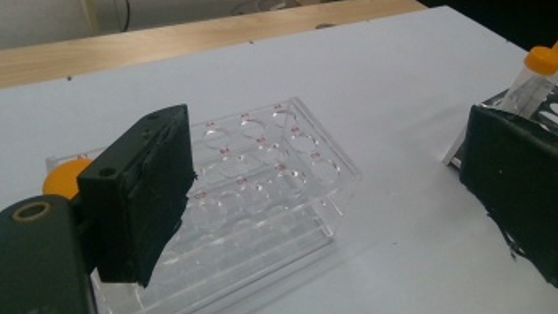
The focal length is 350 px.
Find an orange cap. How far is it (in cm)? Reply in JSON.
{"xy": [542, 60], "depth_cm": 23.7}
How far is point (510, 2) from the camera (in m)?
1.094
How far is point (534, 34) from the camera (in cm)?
105.4
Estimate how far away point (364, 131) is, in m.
0.347
